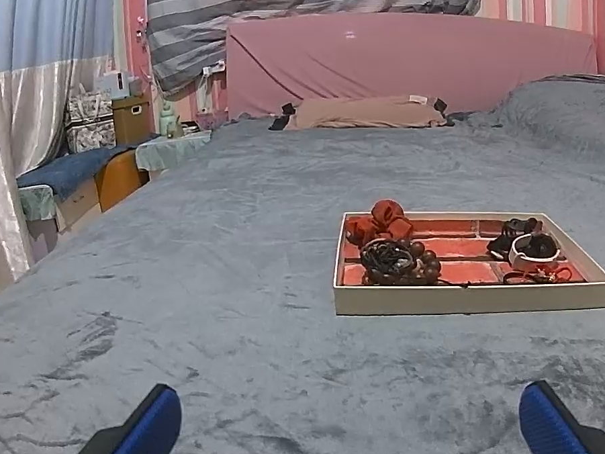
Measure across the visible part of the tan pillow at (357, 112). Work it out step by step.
Physical size ~ 68.2 cm
Edge pixels: (294, 113), (444, 111)
Size in the image = sqrt((444 - 294)**2 + (113 - 111)**2) = 150 px
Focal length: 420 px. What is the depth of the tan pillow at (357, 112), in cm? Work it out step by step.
Depth = focal length * physical size / size in the image = 420 * 68.2 / 150 = 191.0 cm
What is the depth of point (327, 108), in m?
1.818
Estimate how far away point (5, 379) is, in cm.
31.8
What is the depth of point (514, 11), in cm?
181.2
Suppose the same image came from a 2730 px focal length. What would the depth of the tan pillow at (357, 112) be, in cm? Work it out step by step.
Depth = focal length * physical size / size in the image = 2730 * 68.2 / 150 = 1241.2 cm
